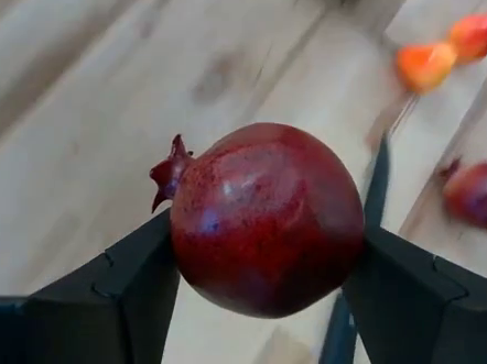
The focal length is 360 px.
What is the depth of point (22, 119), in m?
0.185
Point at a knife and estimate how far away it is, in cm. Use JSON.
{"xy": [339, 338], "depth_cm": 21.1}
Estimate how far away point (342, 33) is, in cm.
24.0
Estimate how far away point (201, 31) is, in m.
0.214
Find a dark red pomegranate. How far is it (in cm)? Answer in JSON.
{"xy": [267, 213], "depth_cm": 7.1}
